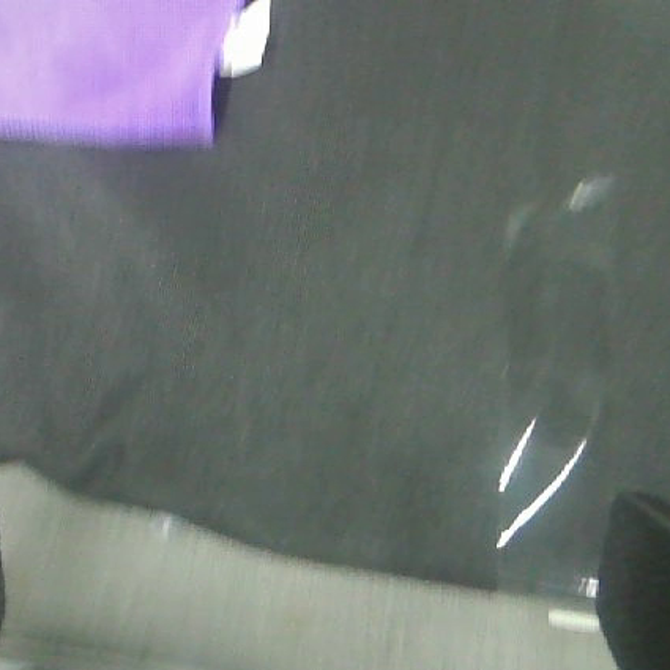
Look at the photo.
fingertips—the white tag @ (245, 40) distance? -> About 13.5 inches from the white tag @ (245, 40).
